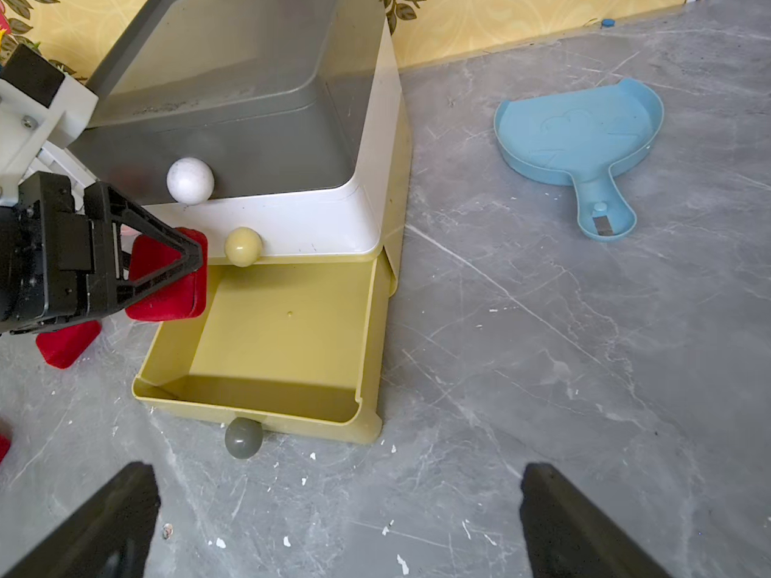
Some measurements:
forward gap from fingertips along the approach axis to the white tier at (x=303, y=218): 0.21 m
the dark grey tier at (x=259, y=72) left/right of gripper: Left
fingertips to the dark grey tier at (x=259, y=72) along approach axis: 0.20 m
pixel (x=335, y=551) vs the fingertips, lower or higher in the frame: Lower
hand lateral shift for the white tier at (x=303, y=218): Left 0.02 m
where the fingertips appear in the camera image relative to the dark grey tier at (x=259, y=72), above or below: Below
